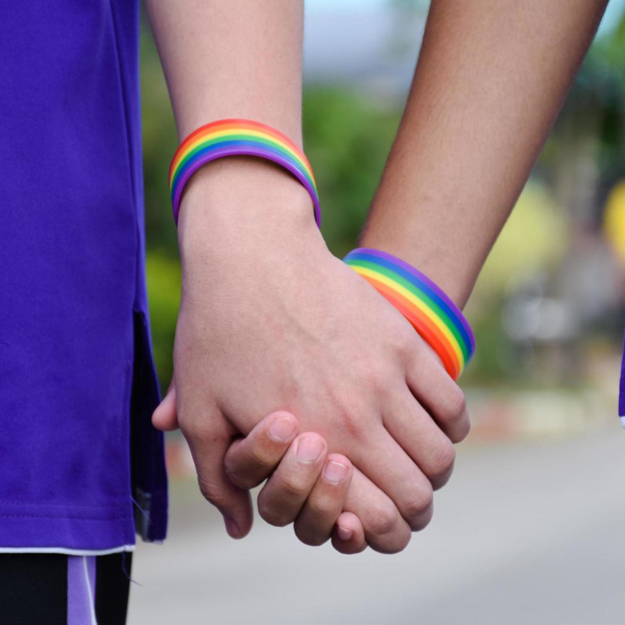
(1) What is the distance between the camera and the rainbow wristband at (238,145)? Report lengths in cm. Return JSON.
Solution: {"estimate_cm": 78}
